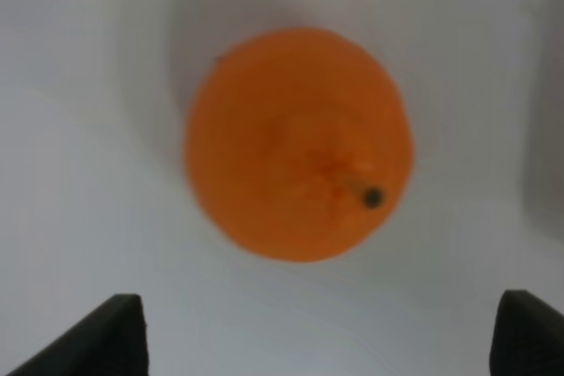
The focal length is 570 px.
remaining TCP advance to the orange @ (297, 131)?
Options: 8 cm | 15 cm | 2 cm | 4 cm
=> 8 cm
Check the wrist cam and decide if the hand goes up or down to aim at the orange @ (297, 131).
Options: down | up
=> up
